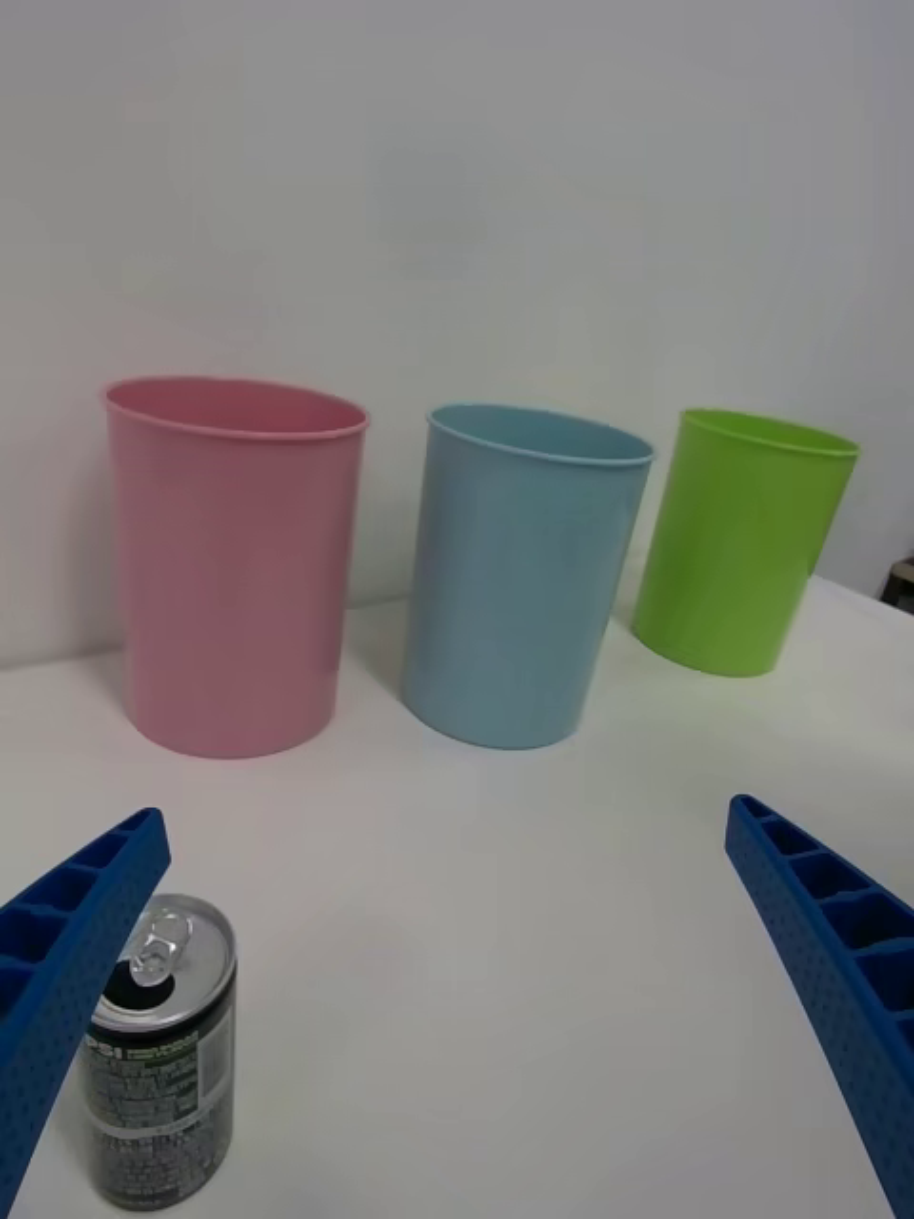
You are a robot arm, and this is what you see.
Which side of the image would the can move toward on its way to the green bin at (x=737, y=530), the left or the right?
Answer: Right.
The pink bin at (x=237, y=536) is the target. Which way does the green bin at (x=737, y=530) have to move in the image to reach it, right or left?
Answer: Left.
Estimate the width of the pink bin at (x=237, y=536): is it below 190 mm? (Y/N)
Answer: Y.
